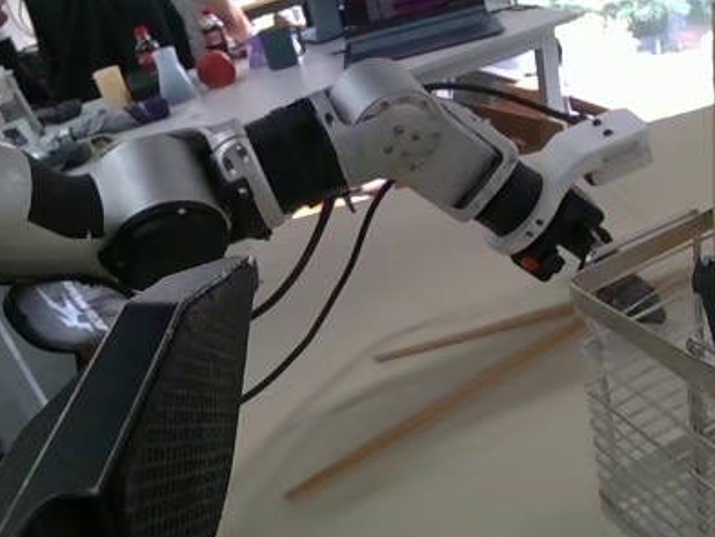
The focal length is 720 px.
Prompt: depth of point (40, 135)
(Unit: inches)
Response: From where the picture was taken, point (40, 135) is about 51.9 inches away.

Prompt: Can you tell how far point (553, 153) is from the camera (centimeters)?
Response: The distance between the lens and point (553, 153) is 44.1 centimeters.

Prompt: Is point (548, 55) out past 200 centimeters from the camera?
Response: No.

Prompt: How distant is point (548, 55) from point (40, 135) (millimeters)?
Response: Point (40, 135) and point (548, 55) are 948 millimeters apart.

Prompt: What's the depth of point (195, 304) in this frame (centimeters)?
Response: In this image, the depth of point (195, 304) is roughly 7.8 centimeters.

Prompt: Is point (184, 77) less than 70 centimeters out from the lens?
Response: No.

